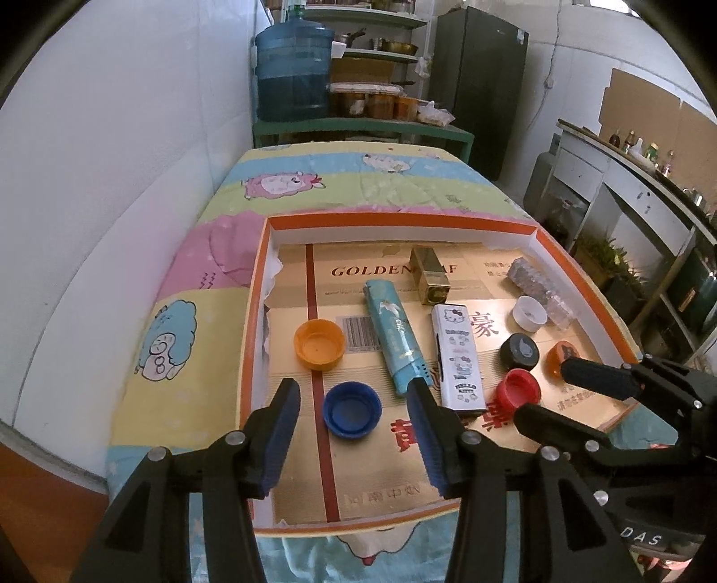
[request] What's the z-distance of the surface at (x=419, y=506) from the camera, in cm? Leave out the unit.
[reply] 11.1
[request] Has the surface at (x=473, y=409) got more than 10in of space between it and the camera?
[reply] No
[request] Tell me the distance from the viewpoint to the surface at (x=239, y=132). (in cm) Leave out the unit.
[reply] 52.7
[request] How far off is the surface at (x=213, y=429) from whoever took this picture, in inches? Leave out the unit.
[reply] 5.2
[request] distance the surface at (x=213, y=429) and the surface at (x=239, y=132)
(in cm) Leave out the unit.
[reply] 67.8
